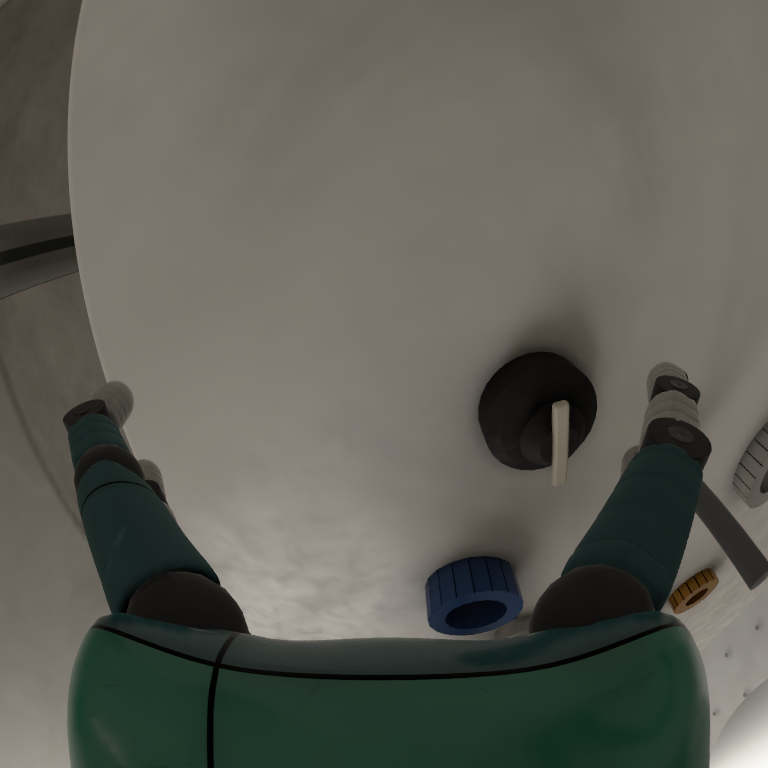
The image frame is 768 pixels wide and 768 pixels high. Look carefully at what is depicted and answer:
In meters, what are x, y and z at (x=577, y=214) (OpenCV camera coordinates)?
(0.101, -0.088, 0.158)

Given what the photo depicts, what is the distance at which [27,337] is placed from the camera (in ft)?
3.244

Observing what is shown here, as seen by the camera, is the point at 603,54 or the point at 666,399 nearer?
the point at 666,399

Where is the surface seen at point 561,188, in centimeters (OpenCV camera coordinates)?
(9.0, -10.0, 15.3)

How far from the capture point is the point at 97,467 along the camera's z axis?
0.061m

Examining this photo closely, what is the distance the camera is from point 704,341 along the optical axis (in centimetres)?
18.6

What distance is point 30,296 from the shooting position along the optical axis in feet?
3.008

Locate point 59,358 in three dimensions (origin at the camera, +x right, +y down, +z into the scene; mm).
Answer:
(-1264, -99, 1031)

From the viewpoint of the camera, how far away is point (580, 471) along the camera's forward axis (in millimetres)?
231

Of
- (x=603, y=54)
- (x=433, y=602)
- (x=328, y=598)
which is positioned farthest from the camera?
(x=328, y=598)

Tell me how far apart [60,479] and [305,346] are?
6.684 ft

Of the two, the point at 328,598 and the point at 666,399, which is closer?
the point at 666,399

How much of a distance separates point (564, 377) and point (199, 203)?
0.211 m

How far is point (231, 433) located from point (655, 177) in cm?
30.1

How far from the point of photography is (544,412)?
170 mm

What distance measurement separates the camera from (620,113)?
0.130 metres

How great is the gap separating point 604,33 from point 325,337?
0.242 meters

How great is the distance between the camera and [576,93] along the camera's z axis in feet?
0.422

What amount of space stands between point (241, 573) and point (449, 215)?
326 mm

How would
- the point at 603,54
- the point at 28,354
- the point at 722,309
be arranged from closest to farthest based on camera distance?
the point at 603,54, the point at 722,309, the point at 28,354

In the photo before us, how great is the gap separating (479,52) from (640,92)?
9.7 cm

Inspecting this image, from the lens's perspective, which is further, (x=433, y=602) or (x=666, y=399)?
(x=433, y=602)

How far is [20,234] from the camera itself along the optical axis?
324 mm
